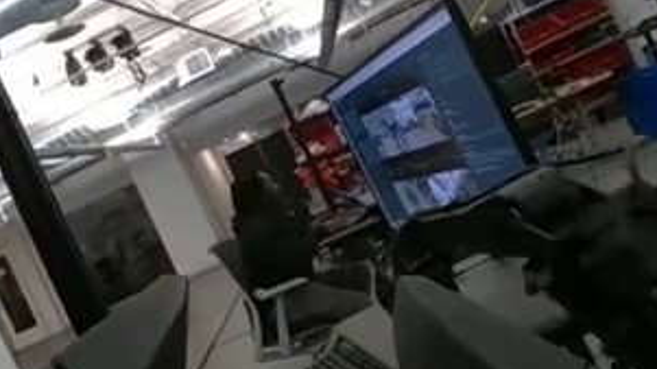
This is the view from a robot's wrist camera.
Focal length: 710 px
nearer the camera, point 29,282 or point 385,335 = point 385,335
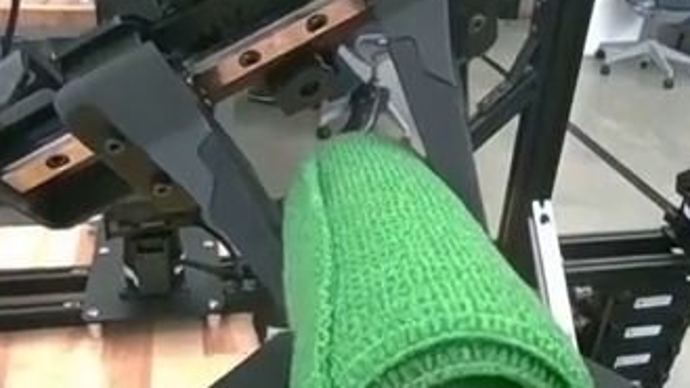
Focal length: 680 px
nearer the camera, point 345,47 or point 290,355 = point 290,355
